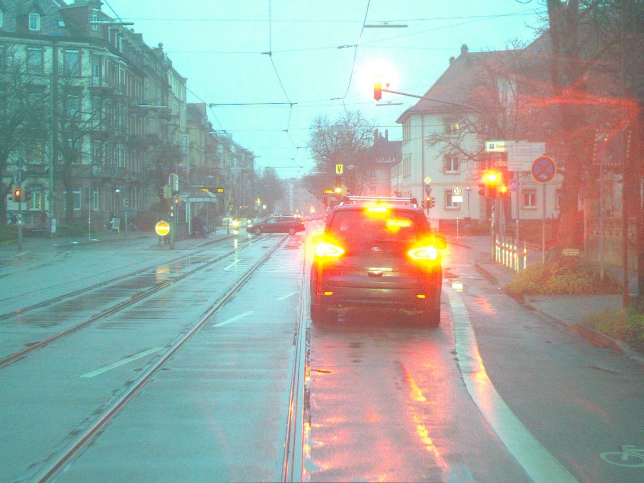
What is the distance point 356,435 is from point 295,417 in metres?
1.10

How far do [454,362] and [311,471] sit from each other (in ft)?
21.0

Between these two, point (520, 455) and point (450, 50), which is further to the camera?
point (450, 50)

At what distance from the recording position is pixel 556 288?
27.7m

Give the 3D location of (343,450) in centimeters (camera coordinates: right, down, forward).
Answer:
(14, 137, 911)

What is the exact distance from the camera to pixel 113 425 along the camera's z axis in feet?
33.2

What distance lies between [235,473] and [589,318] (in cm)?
1431

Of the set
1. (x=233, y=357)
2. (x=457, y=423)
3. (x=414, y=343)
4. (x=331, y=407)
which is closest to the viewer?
(x=457, y=423)

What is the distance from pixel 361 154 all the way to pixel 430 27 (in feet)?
45.7

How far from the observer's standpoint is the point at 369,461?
8833 millimetres

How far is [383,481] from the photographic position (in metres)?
8.18

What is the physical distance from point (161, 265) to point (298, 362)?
154 ft

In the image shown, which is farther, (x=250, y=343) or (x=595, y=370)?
(x=250, y=343)

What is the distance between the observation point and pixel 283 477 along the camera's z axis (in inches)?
325

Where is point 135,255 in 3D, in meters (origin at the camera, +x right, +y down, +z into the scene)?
(-8.24, 0.63, 60.93)

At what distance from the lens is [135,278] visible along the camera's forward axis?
200 feet

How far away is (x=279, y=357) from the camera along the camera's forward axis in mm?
15064

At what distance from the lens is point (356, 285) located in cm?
1885

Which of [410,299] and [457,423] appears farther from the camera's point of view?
[410,299]

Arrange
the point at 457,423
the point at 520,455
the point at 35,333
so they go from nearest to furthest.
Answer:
the point at 520,455 → the point at 457,423 → the point at 35,333

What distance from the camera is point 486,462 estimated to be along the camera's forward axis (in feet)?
28.3

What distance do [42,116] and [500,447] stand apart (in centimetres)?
7303

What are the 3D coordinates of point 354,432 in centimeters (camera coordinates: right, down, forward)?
(23, 136, 987)
